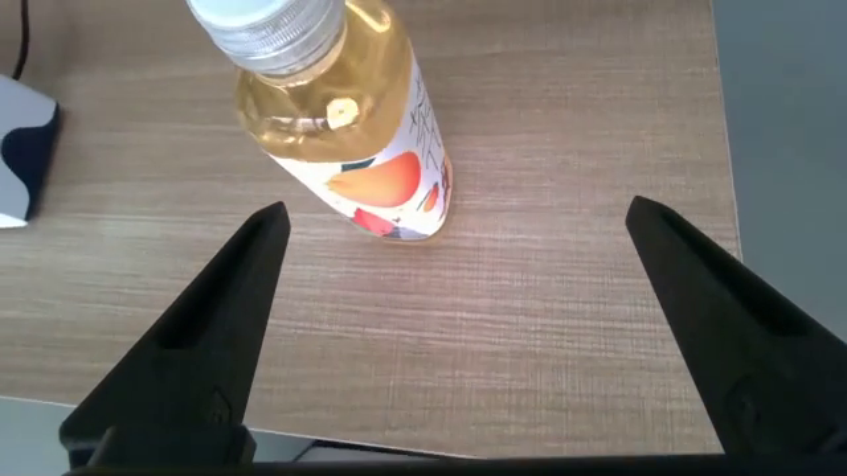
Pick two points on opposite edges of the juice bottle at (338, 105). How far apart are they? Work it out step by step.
Actual size ≈ 6.5 cm
Edge pixels: (258, 142), (418, 70)
Apparent size = √((418 − 258)² + (142 − 70)²) = 175 px
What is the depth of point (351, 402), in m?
0.251
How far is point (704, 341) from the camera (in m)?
0.089
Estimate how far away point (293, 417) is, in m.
0.255
